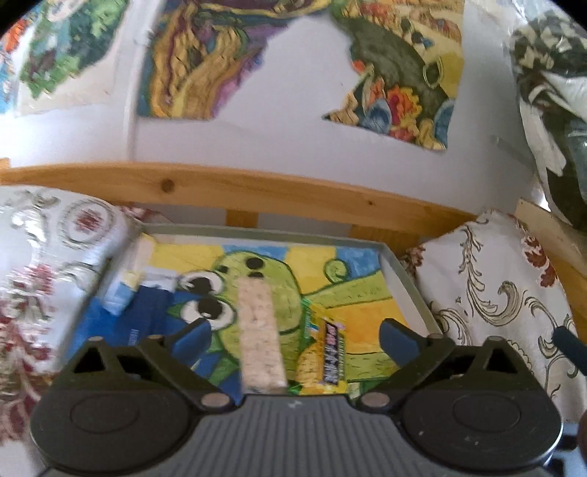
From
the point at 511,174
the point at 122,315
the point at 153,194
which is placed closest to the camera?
the point at 122,315

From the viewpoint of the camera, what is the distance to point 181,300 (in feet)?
0.909

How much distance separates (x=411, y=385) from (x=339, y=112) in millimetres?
408

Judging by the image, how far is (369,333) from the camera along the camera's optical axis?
0.957 feet

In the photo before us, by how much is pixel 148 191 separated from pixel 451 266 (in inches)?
16.32

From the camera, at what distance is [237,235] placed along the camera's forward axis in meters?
0.357

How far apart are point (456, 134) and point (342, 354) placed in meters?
0.449

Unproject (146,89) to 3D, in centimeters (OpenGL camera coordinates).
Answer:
(-22.6, 25.1, -31.0)

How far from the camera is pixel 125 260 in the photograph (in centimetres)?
27.6

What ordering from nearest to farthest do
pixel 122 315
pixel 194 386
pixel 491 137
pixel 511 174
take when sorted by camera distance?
pixel 194 386 → pixel 122 315 → pixel 491 137 → pixel 511 174

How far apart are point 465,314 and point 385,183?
262 mm

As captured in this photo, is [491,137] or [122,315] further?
[491,137]

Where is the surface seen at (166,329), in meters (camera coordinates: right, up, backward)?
(-0.130, -0.074, -0.244)

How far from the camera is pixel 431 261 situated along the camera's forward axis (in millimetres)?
332

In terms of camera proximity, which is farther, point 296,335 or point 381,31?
point 381,31

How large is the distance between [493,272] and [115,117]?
58.9 cm

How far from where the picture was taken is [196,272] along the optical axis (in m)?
0.315

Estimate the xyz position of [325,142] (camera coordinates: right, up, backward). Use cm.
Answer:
(4.6, 17.6, -39.8)

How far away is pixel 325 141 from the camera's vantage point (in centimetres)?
39.7

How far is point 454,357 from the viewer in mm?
76

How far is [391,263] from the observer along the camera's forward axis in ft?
1.213

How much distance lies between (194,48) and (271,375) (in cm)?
43.3

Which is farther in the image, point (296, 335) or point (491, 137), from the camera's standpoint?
point (491, 137)
